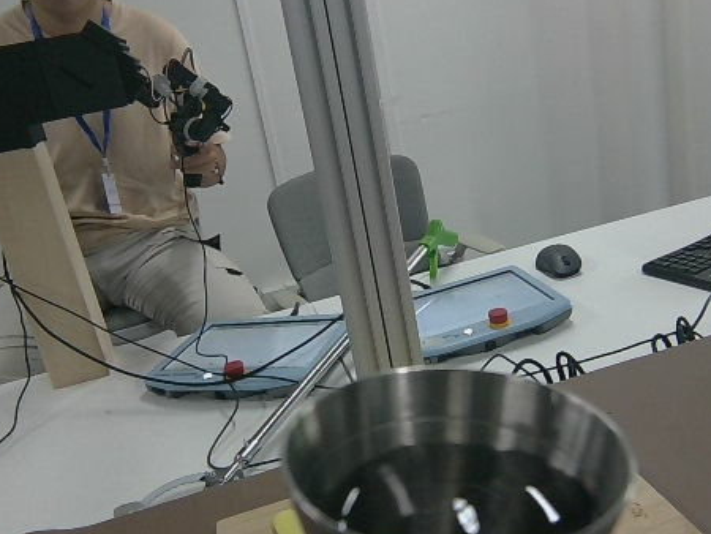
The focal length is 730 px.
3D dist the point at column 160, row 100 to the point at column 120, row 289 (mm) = 557
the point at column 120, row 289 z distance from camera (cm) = 161.8
